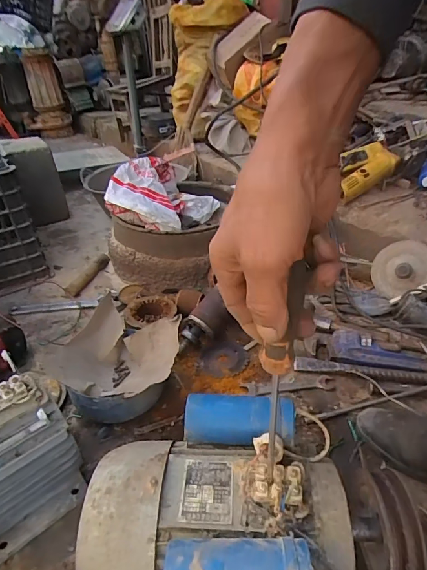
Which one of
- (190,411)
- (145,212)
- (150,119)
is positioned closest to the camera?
(190,411)

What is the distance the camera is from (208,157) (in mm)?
1649

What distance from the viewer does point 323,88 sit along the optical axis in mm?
218

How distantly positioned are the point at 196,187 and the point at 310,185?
1.12m

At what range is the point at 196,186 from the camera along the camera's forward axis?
1306mm

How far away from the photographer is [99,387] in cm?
68.5

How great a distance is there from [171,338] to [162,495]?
0.31 meters

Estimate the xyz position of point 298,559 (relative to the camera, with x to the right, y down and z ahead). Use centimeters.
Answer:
(6.7, 21.8, 30.2)

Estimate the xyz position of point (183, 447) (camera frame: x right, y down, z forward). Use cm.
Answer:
(-3.5, 18.7, 43.8)

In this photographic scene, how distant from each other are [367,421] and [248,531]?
1.081ft

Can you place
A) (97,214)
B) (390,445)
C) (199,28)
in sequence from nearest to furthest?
(390,445), (97,214), (199,28)

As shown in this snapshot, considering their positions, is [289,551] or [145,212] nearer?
[289,551]

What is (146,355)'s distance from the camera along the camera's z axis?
2.410 ft

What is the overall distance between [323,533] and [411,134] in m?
1.29

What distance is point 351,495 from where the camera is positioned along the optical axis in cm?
47.5

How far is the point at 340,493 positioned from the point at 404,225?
786mm

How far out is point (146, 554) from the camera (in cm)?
35.3

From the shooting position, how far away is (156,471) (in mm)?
398

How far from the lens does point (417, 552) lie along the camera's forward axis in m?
0.38

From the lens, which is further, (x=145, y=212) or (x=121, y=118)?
(x=121, y=118)

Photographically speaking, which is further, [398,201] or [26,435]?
[398,201]

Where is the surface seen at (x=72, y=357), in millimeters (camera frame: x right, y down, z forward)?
(-260, 133, 702)

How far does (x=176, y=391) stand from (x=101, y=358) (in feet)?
0.51
